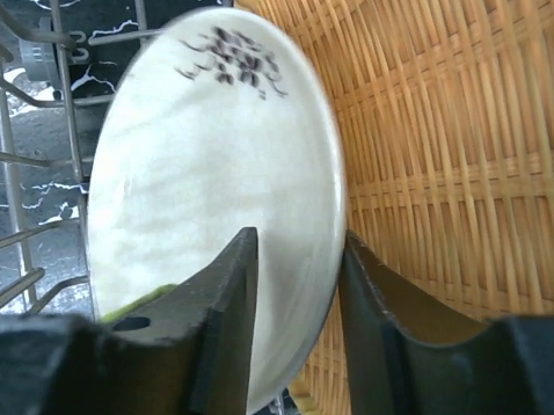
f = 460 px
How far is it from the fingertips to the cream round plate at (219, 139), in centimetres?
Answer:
About 5.4 cm.
